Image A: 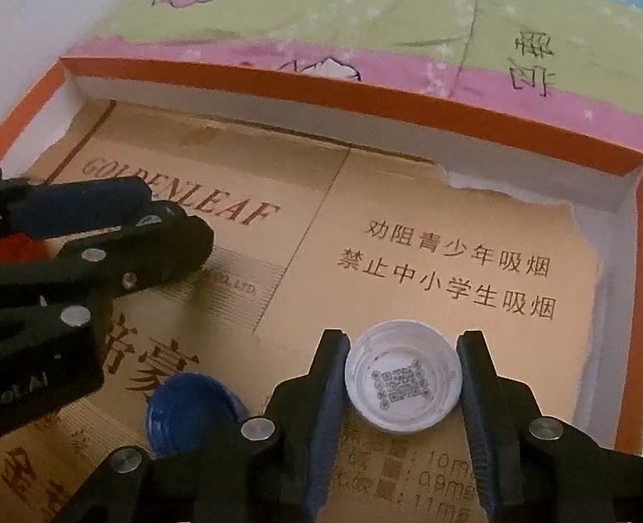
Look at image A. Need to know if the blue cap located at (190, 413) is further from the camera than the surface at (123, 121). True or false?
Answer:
False.
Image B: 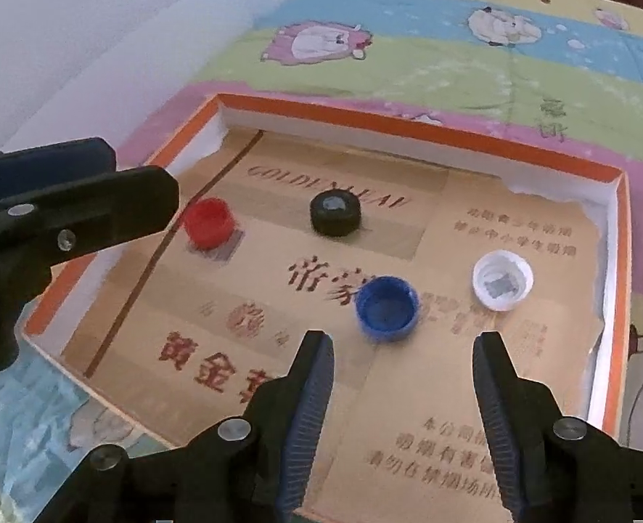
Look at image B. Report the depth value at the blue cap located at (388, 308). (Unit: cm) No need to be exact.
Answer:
22 centimetres.
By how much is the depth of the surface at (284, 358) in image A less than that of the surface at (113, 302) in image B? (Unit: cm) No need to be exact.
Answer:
12 centimetres.
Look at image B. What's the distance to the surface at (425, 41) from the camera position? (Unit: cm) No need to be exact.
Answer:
40 centimetres.
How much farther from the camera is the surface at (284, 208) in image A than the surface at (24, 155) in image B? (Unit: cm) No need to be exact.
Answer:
4 centimetres.
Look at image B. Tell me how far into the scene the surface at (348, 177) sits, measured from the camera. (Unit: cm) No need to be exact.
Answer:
29 centimetres.
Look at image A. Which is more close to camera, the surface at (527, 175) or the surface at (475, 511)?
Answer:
The surface at (475, 511).
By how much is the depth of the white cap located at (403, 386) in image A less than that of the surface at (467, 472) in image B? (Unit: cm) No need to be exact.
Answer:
6 centimetres.
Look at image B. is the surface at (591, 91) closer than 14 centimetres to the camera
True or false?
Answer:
False.
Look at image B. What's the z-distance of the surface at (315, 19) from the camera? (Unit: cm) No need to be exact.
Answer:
47 centimetres.
